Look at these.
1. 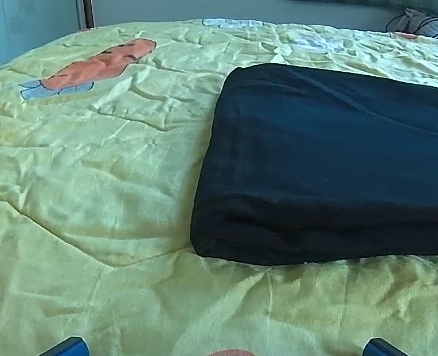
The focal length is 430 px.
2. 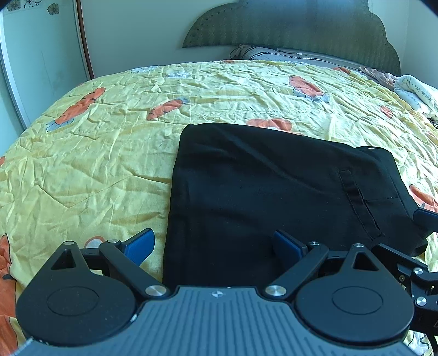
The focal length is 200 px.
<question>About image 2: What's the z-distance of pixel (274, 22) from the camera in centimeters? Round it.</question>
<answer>~101 centimetres.</answer>
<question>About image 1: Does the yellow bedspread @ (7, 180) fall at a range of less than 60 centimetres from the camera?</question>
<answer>Yes.</answer>
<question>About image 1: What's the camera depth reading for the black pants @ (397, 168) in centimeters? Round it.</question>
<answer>~20 centimetres.</answer>
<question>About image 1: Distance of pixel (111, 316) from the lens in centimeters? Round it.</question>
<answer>~15 centimetres.</answer>
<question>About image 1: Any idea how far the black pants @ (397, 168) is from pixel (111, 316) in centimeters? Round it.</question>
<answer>~15 centimetres.</answer>
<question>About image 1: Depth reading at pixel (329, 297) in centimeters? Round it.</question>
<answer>~15 centimetres.</answer>
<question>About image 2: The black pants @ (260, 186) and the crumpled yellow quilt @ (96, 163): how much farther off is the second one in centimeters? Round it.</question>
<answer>~5 centimetres.</answer>
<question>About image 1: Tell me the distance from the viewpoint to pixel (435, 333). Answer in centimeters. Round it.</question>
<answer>~14 centimetres.</answer>
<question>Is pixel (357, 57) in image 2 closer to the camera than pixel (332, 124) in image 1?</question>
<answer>No.</answer>
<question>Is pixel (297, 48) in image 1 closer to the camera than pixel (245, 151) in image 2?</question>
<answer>No.</answer>
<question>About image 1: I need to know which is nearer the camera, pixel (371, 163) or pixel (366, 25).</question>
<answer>Pixel (371, 163).</answer>
